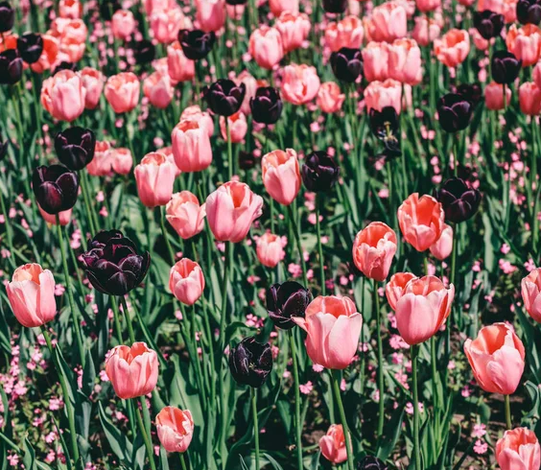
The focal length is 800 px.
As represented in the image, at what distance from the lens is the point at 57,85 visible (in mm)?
3198

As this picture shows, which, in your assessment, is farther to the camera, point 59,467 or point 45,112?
point 45,112

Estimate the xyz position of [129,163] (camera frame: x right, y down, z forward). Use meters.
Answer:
(-0.65, -0.33, 3.68)

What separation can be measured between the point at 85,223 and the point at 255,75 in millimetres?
1790

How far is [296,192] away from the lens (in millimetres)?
2545

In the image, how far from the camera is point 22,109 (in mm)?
4807

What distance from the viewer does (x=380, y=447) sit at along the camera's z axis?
2460 millimetres

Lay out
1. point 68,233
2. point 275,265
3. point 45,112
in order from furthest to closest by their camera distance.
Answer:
point 45,112, point 68,233, point 275,265

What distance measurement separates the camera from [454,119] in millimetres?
2958

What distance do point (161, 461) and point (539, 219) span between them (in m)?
2.35

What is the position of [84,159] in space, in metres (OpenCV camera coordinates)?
(-0.64, -0.26, 2.75)

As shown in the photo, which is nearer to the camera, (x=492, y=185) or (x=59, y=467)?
(x=59, y=467)

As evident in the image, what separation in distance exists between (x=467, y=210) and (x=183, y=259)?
2.89 ft

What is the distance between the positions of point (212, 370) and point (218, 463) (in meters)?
0.35

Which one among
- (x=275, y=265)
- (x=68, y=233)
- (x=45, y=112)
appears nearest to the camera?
(x=275, y=265)

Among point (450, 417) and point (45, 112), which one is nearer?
point (450, 417)

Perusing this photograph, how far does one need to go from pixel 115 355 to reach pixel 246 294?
1.30m

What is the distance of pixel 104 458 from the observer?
8.90ft

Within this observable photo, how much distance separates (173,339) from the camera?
352 centimetres

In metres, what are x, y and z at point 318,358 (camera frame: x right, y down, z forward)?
(0.11, 0.28, 1.82)

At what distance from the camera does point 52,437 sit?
2.74 metres

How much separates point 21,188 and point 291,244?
172cm

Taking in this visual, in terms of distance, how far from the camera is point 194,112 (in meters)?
3.28
